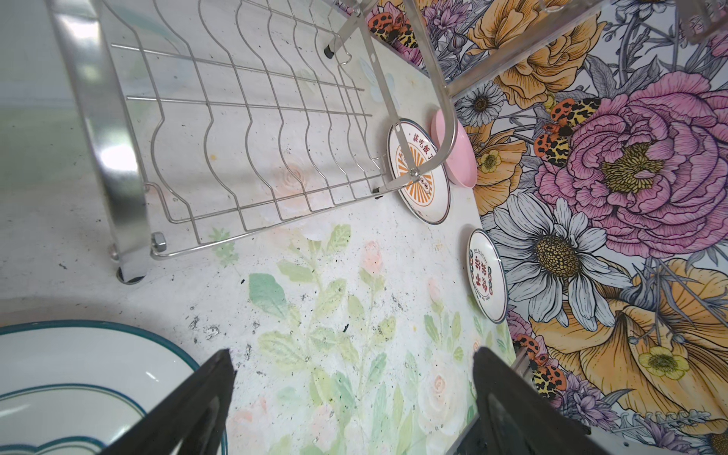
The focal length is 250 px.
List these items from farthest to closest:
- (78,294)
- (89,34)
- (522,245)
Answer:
(522,245) → (78,294) → (89,34)

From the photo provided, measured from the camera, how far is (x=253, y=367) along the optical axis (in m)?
0.23

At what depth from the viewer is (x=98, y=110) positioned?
0.271ft

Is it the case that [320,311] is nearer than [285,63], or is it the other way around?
[320,311]

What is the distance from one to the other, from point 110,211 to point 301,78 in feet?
1.04

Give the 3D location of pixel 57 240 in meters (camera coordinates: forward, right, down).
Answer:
(0.170, -0.198, 0.014)

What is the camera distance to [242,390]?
22.0 centimetres

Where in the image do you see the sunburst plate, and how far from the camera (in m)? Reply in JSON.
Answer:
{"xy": [428, 200], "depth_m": 0.506}

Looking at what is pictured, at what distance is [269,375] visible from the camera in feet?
0.78

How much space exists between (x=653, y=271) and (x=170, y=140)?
854 millimetres

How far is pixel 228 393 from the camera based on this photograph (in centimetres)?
9.0

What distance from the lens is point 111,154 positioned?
0.09 meters

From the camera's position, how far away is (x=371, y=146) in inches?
16.95

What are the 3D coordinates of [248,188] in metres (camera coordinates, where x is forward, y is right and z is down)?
(0.267, -0.111, -0.030)

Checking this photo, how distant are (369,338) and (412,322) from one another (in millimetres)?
95

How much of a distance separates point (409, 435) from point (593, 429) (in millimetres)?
582

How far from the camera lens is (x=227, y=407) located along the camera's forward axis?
8.9cm

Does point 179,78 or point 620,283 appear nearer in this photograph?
point 179,78
